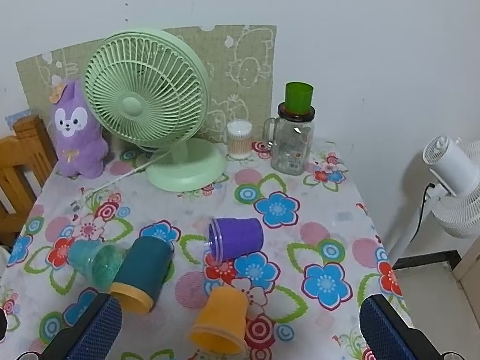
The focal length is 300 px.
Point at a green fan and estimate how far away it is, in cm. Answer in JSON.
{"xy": [144, 80], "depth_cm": 36.8}
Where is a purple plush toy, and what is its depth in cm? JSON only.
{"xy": [79, 143], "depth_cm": 56.0}
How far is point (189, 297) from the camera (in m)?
0.423
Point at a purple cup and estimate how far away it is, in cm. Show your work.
Pixel: (232, 239)
Opposite edges: (235, 218), (235, 257)
Size in the image = 257 − 218 = 39 px
Real size ≈ 5.9 cm
Depth = focal length × real size / size in the image = 300 × 5.9 / 39 = 45.4 cm
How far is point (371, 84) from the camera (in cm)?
61.6
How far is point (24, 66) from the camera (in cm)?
49.3
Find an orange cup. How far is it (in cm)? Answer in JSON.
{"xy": [219, 326], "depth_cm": 32.1}
